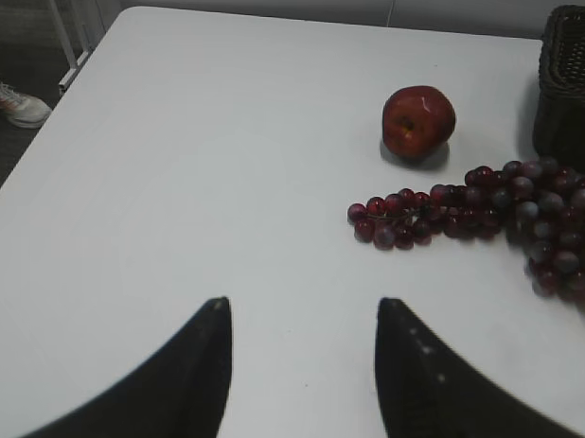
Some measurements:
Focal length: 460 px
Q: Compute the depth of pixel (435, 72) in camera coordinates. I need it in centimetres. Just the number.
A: 59.3
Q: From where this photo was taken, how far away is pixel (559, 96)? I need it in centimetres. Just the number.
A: 42.4
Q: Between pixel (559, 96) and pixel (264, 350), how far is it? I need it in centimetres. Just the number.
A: 34.6
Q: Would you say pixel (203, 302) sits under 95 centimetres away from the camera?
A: Yes.
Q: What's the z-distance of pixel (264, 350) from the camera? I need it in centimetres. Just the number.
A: 35.7
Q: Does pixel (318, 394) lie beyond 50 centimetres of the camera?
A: No.
